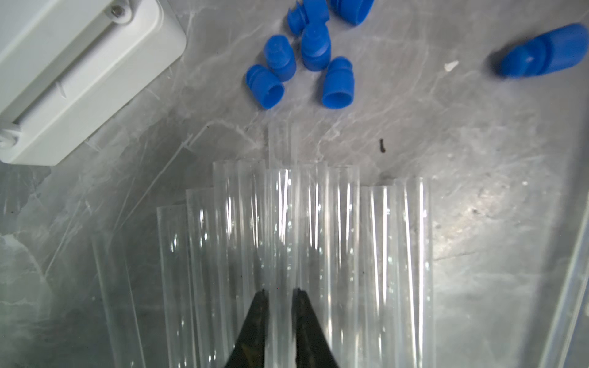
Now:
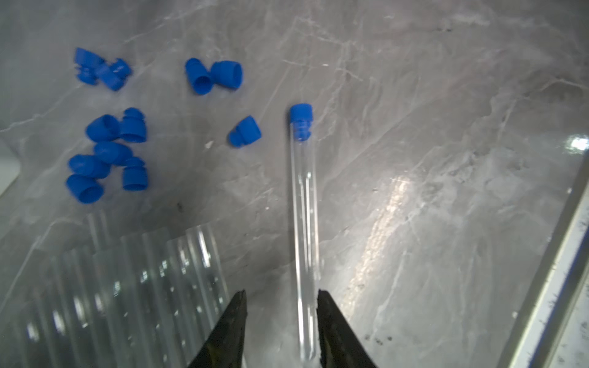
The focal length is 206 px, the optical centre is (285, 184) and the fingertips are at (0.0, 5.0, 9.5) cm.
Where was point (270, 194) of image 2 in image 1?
[536, 164]
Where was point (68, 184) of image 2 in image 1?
[247, 77]
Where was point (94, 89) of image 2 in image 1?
out of view
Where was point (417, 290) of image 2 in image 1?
out of view
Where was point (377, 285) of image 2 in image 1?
out of view
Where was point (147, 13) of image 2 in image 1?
out of view
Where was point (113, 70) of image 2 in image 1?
out of view
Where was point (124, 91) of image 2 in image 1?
out of view
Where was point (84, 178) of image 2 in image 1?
[270, 72]
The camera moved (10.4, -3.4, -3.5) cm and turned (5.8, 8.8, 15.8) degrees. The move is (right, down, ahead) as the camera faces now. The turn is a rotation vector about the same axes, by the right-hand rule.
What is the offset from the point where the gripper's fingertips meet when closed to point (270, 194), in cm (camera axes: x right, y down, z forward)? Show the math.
Match in image 1: (536, 164)
Lens distortion: small
Without the rotation = (536, 164) rotated by (-5.8, -8.8, -15.8) degrees = (457, 133)
Shift in x = 457 - 270 = 187 px
Pixels from centre = 457 - 285 = 172 px
Depth = (focal length · move right - pixels from centre · move ahead) / shift = (206 · 10.4 - 172 · (-3.5)) / 187 = (2142.4 - (-602)) / 187 = 2744.4 / 187 = 14.7 cm
Right of the camera = (x - centre x) · depth / focal length = (270 - 285) · 14.7 / 206 = -1.1 cm
Down from the camera = (y - centre y) · depth / focal length = (194 - 184) · 14.7 / 206 = 0.7 cm
Offset = (right, down, depth) - fingertips = (-1.1, 0.7, 14.7) - (0.0, 5.0, 9.5) = (-1.1, -4.3, 5.2) cm
Between the fingers? no
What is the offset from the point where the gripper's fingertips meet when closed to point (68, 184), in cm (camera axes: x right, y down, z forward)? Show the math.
Match in image 1: (247, 77)
Lens distortion: small
Without the rotation = (247, 77) rotated by (-5.8, -8.8, -15.8) degrees = (190, 116)
Shift in x = 190 - 68 = 122 px
Pixels from centre = 190 - 285 = -95 px
Depth = (focal length · move right - pixels from centre · move ahead) / shift = (206 · 10.4 - (-95) · (-3.5)) / 122 = (2142.4 - 332.5) / 122 = 1809.9 / 122 = 14.8 cm
Right of the camera = (x - centre x) · depth / focal length = (68 - 285) · 14.8 / 206 = -15.6 cm
Down from the camera = (y - centre y) · depth / focal length = (184 - 184) · 14.8 / 206 = 0.0 cm
Offset = (right, down, depth) - fingertips = (-15.6, 0.0, 14.8) - (0.0, 5.0, 9.5) = (-15.6, -5.0, 5.3) cm
Between the fingers? no
